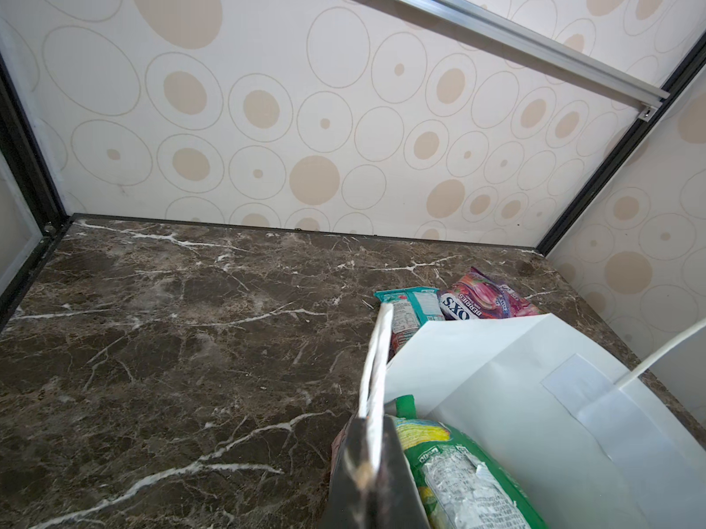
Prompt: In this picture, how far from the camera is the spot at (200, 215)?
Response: 614 mm

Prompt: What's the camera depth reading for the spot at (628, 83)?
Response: 597 mm

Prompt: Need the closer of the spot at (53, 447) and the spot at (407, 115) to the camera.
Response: The spot at (53, 447)

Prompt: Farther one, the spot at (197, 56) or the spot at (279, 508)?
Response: The spot at (197, 56)

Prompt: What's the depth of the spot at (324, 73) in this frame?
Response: 501 mm

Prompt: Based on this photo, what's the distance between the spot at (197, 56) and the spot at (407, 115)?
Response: 361 mm

